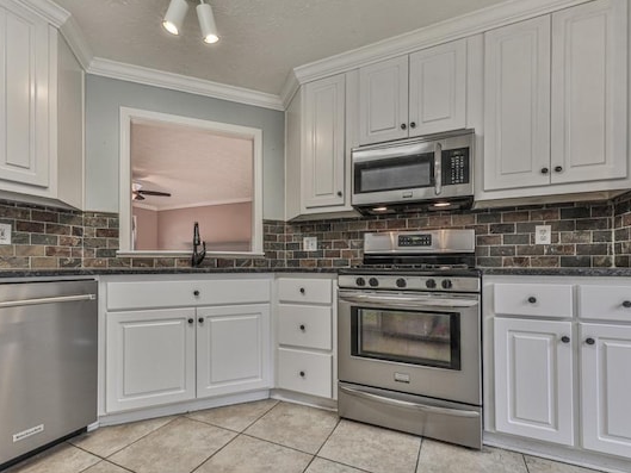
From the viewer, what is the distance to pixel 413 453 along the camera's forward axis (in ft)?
5.36

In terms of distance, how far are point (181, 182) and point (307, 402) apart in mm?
5001

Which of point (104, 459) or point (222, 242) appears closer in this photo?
point (104, 459)

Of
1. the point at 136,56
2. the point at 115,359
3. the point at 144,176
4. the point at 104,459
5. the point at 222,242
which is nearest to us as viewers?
the point at 104,459

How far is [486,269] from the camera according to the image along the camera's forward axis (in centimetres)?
173

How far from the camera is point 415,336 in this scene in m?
1.86

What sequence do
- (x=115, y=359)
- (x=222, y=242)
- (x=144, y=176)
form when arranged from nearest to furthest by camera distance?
1. (x=115, y=359)
2. (x=144, y=176)
3. (x=222, y=242)

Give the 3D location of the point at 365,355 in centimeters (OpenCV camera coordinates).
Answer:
(29, 69, 198)

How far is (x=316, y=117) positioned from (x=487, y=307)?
162cm

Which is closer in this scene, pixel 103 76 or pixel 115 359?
pixel 115 359

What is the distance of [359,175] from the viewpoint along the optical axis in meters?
2.22

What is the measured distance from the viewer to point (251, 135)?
2.76m

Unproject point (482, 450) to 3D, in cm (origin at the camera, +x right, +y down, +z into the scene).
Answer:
(80, 104, 165)

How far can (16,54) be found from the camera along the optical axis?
1.69m

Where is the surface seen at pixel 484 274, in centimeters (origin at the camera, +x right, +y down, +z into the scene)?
(84, 19, 173)

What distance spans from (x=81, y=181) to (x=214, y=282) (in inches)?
41.7

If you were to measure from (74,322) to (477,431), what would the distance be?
6.80ft

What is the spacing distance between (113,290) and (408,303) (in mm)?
1629

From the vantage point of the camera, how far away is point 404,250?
2291mm

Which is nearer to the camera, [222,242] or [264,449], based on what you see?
[264,449]

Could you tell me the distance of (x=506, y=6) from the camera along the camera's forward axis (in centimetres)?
188

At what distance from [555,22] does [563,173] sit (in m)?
0.78

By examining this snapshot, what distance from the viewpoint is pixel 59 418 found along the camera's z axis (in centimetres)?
164
